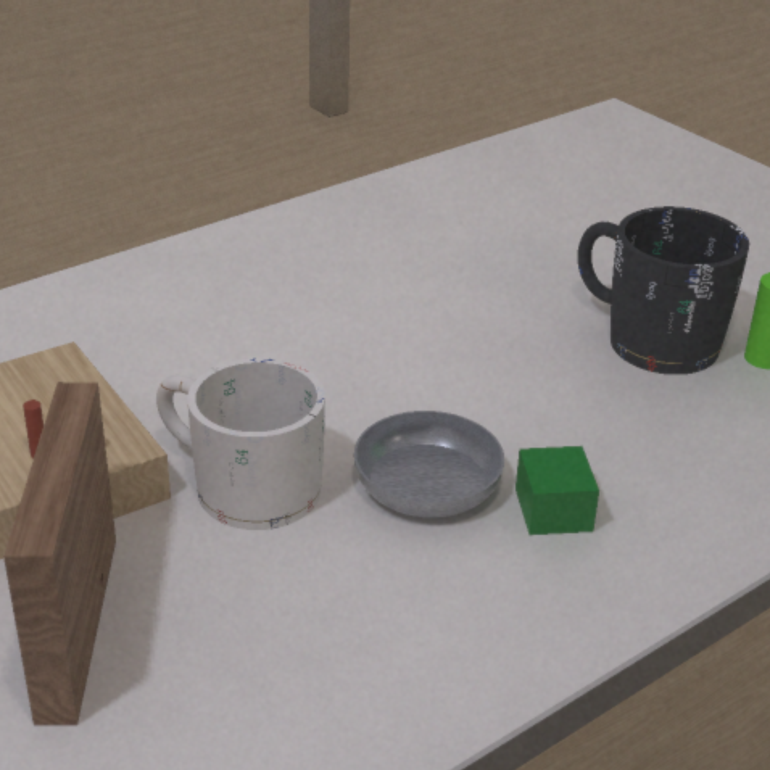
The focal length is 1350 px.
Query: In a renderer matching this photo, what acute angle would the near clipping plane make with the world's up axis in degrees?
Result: 34 degrees
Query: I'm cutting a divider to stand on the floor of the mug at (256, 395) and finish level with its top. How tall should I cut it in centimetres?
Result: 5.9 centimeters
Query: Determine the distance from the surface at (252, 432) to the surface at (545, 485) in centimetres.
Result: 16.6 centimeters
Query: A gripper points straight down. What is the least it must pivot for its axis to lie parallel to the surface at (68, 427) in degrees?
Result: 90 degrees
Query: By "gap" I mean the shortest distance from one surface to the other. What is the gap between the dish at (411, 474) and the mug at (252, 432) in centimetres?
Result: 1.8 centimeters
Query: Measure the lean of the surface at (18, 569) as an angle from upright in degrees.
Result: 0 degrees
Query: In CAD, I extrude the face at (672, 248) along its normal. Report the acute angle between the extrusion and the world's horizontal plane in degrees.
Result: 3 degrees
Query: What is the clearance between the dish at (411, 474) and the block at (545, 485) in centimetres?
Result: 0.8 centimeters
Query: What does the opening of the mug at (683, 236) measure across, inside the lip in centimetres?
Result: 7.6 centimeters
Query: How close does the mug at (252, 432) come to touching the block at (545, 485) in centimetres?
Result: 11.3 centimeters
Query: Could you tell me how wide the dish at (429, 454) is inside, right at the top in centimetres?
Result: 8.5 centimeters
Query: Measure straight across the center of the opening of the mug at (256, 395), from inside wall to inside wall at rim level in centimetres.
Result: 6.8 centimeters
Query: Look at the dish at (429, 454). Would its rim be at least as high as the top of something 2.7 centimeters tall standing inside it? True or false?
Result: False
